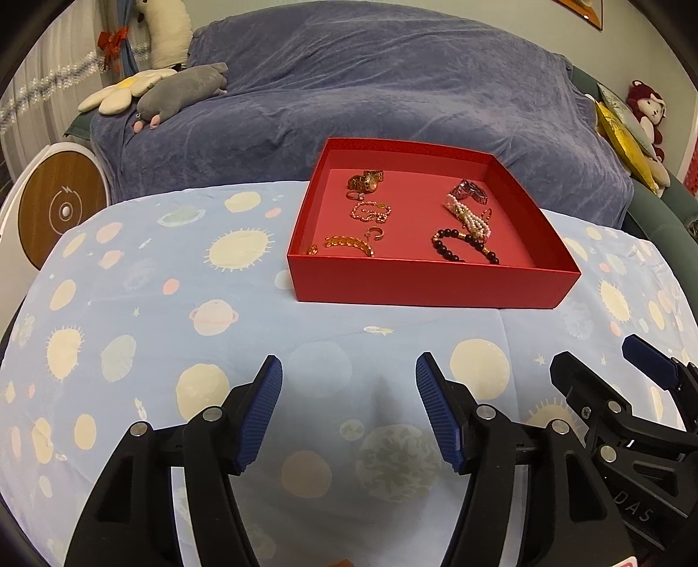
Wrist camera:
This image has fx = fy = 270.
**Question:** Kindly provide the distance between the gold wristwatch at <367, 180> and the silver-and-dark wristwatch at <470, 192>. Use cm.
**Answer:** 13.9cm

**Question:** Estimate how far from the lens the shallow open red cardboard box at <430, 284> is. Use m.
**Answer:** 0.187m

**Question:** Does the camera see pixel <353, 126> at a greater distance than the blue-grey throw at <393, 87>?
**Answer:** no

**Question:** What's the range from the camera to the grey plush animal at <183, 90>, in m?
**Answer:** 0.671m

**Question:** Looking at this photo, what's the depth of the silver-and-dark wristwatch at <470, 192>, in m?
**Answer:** 0.315m

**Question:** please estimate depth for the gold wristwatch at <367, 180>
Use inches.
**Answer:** 12.0in

